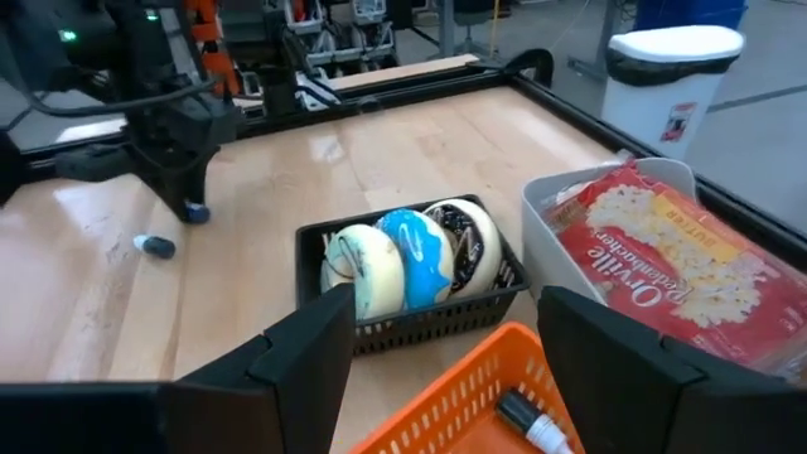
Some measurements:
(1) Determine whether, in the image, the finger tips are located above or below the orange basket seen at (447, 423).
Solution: Above
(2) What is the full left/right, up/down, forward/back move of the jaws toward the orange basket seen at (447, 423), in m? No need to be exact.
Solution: Right by 0.01 meters, down by 0.12 meters, forward by 0.08 meters
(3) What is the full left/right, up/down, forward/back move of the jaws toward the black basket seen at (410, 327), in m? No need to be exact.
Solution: Left by 0.01 meters, down by 0.10 meters, forward by 0.13 meters
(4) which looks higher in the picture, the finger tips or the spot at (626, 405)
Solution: The finger tips
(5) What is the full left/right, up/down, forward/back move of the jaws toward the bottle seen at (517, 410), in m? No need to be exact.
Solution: Right by 0.05 meters, down by 0.12 meters, forward by 0.09 meters
